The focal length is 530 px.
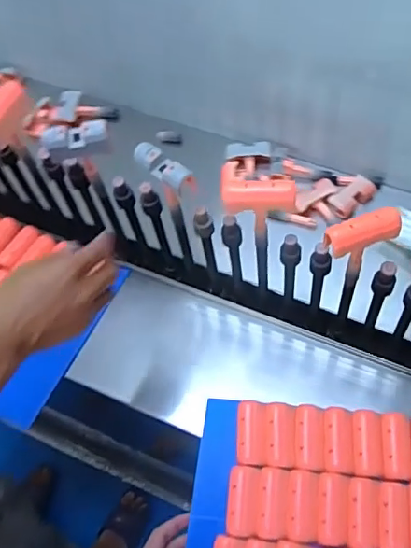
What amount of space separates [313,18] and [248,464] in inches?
25.38

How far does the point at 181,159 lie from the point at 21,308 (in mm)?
585

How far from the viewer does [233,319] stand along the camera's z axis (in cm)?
87.9

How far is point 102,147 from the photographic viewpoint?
0.661 m

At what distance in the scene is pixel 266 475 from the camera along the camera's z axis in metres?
0.600

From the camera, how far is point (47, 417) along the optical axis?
4.911ft

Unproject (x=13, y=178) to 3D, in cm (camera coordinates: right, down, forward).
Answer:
(-28.8, -14.2, 84.9)

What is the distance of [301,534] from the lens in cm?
56.8

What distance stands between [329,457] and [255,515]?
108 mm

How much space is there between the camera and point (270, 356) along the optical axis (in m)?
0.904

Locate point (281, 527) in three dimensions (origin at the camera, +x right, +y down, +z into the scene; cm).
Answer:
(8.6, 28.8, 57.5)

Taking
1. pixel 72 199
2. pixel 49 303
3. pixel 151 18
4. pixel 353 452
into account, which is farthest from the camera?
pixel 151 18

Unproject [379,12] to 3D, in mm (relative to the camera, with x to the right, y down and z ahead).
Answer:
(250, -371, 758)

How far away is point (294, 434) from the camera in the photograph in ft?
2.020

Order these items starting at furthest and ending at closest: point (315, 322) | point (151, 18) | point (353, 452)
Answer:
point (151, 18), point (315, 322), point (353, 452)

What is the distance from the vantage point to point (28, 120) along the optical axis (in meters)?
1.012

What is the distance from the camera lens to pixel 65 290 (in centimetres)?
54.3

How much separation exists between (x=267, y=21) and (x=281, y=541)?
73.9cm

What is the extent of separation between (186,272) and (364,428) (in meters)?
0.361

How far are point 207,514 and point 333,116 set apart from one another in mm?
622

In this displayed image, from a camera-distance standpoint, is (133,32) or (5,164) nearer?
(5,164)

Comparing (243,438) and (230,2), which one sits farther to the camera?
(230,2)

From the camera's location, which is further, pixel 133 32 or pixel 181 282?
pixel 133 32
